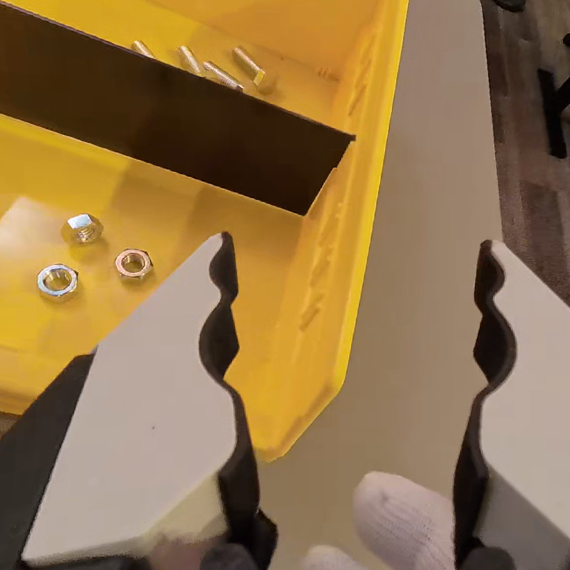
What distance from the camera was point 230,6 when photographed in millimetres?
353

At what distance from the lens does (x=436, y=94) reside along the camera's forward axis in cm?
39.9

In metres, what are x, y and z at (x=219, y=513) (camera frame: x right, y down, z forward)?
(-0.008, 0.032, 0.071)

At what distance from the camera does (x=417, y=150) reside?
0.366m

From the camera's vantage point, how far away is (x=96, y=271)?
0.892 feet

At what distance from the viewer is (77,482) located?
0.239 ft

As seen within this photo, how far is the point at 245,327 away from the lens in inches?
10.82

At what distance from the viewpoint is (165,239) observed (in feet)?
0.944

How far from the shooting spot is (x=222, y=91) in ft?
0.804

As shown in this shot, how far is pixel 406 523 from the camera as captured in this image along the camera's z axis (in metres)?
0.119
